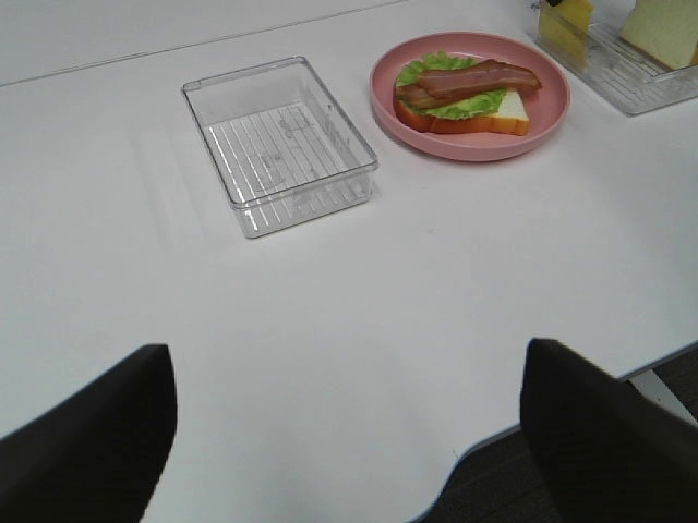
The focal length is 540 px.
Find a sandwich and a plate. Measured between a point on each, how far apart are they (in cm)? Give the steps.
Sandwich: at (447, 95), depth ≈ 55.5 cm
Plate: at (549, 104), depth ≈ 57.2 cm
Gap across the image ≈ 11.0 cm
Depth gap = 57.2 - 55.5 = 1.7 cm
Straight-line distance = sqrt(gap across the image^2 + depth gap^2) = sqrt(11.0^2 + 1.7^2) = 11.1 cm
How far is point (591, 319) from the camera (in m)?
0.417
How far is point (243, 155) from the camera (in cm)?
54.5
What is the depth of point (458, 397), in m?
0.375
